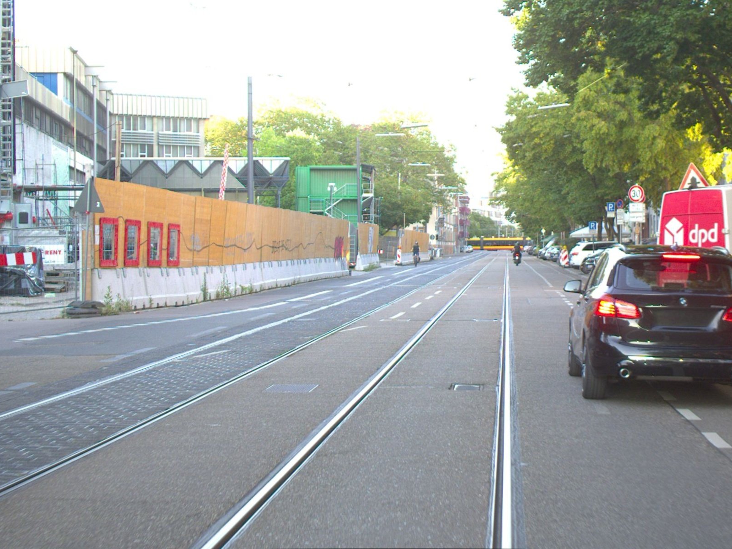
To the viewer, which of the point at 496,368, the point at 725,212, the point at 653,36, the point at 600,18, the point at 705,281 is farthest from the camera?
the point at 600,18

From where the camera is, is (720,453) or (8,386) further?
(8,386)

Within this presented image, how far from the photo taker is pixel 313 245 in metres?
66.6

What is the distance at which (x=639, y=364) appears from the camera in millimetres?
14850

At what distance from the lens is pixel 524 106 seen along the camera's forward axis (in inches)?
2739

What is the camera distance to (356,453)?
11.4 metres

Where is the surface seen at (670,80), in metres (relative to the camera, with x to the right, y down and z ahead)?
(7.68, -4.87, 39.45)

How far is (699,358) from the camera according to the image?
14.8 meters

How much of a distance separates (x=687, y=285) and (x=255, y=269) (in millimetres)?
36880

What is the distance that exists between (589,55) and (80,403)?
930 inches

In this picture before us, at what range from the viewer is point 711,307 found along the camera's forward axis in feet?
48.8

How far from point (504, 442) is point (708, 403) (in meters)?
4.16

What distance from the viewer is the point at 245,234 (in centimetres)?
4981

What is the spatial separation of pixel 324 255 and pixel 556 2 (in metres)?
38.8

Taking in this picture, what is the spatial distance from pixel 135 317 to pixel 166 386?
15.6 metres

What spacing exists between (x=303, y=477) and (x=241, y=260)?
3927 centimetres

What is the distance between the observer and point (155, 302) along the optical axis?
3772 centimetres

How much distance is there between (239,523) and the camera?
28.6ft

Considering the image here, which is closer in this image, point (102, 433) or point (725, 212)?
point (102, 433)

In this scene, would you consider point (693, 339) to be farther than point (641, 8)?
No

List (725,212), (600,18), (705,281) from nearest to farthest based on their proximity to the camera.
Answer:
(705,281) < (725,212) < (600,18)

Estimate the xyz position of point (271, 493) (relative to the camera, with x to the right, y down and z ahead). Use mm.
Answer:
(-586, 1353, 9748)

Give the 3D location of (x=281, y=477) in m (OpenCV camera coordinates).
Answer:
(-0.56, 1.34, 10.44)
